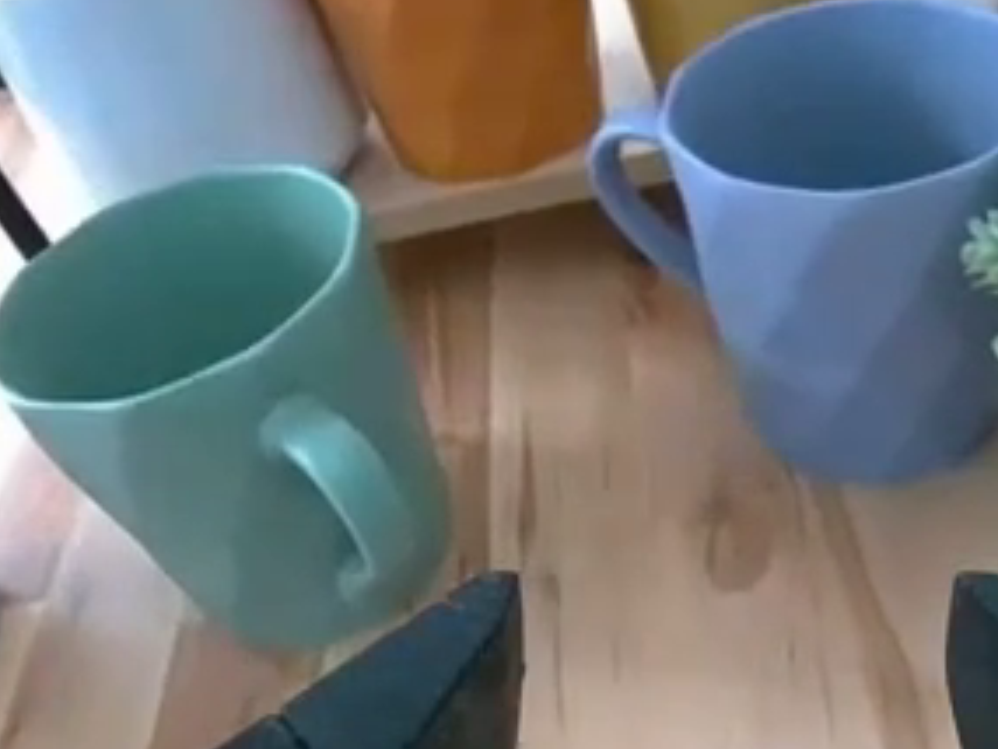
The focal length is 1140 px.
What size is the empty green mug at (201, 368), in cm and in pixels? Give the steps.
Physical span ≈ 12.2 cm
Opposite edges: (143, 193), (295, 648)
Span in pixels = √((295 - 143)² + (648 - 193)²) = 480 px
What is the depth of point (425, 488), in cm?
29.1
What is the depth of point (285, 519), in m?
0.257
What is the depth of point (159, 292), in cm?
29.1
